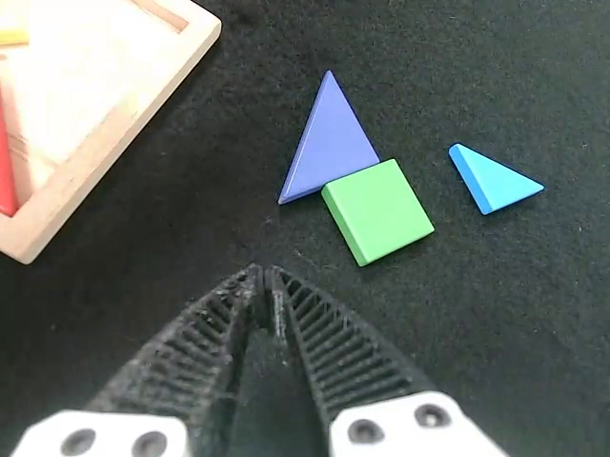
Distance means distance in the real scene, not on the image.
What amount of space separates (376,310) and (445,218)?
5.5 cm

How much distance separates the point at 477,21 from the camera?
0.236 m

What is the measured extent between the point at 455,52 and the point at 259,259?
0.152 metres

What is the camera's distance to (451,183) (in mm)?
198

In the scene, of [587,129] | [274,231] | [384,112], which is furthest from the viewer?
[587,129]

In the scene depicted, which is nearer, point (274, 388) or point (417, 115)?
point (274, 388)

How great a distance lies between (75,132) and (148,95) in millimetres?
30

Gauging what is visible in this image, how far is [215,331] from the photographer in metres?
0.105

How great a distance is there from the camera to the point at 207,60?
18.5 cm

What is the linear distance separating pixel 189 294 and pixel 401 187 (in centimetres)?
9.5

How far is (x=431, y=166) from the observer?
0.198m

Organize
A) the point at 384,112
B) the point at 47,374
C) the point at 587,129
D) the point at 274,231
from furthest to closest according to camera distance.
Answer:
the point at 587,129, the point at 384,112, the point at 274,231, the point at 47,374

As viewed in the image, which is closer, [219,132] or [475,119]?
[219,132]

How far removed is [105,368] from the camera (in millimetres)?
140

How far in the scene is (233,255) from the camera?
161 millimetres

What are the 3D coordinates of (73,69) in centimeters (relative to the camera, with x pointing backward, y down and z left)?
(-16.6, -5.8, 8.6)

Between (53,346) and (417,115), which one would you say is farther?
(417,115)

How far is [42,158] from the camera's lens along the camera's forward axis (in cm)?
15.2

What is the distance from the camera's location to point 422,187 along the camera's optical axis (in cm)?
19.3

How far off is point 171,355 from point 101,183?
0.284 feet

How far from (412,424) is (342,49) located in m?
0.175

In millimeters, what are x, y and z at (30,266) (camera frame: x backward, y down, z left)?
(-144, 15, 89)

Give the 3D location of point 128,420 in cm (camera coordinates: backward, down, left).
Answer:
(-7.7, 3.5, 3.0)
